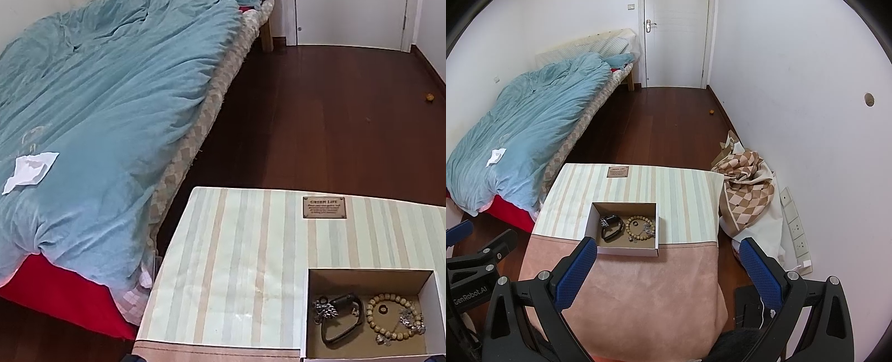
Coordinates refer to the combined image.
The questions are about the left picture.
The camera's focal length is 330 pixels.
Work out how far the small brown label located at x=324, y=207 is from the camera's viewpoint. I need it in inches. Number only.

21.7

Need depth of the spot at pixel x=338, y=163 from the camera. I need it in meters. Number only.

1.288

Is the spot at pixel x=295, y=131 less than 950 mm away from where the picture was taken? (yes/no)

no

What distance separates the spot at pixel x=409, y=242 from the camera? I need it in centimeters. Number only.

46.5

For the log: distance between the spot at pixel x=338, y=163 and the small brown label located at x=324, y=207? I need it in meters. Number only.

0.802

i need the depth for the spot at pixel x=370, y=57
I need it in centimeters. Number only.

206.6

